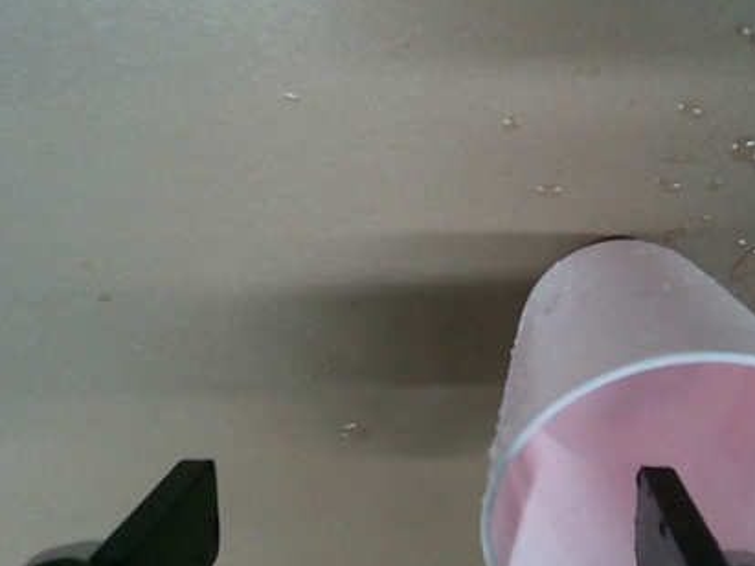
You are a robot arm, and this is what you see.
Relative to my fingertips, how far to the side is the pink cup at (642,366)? 4 cm right.
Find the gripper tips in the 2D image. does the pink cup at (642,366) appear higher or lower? Higher.
